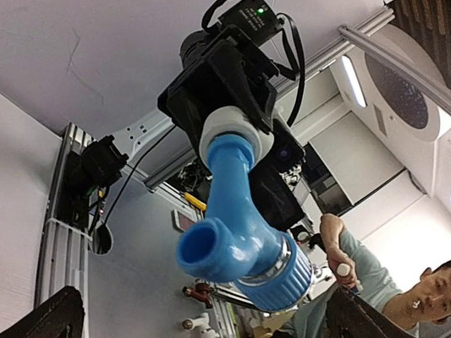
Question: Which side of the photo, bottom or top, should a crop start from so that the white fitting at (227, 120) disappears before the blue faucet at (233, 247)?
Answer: top

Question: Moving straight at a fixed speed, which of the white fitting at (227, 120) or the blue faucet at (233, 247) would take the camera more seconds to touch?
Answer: the white fitting

